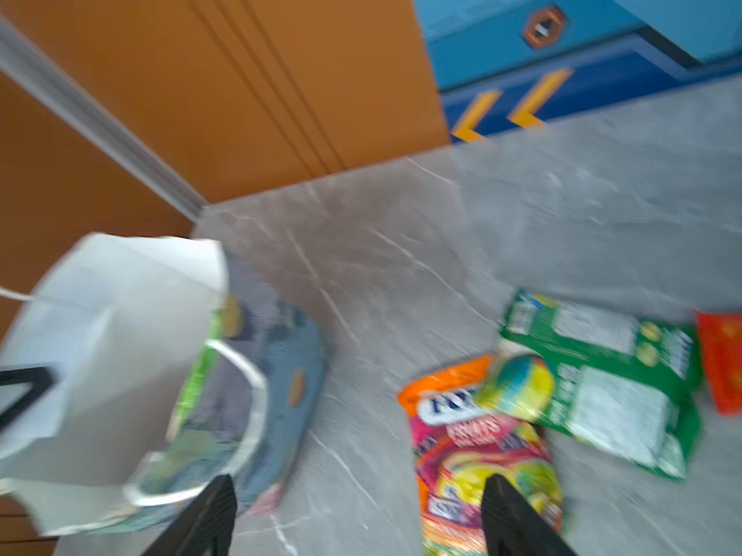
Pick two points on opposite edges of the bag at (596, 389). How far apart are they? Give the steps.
True span ≈ 11.9 cm
Edge pixels: (578, 439), (625, 315)
Span in pixels = √((625 - 578)² + (439 - 315)²) = 133 px
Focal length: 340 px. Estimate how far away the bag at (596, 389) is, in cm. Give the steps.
Distance from the camera = focal length × true span / span in pixels = 340 × 11.9 / 133 = 30.4 cm
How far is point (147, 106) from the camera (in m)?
0.64
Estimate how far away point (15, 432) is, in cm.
25.4
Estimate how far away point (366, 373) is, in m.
0.44
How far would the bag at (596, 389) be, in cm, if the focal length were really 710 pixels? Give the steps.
Distance from the camera = focal length × true span / span in pixels = 710 × 11.9 / 133 = 63.5 cm
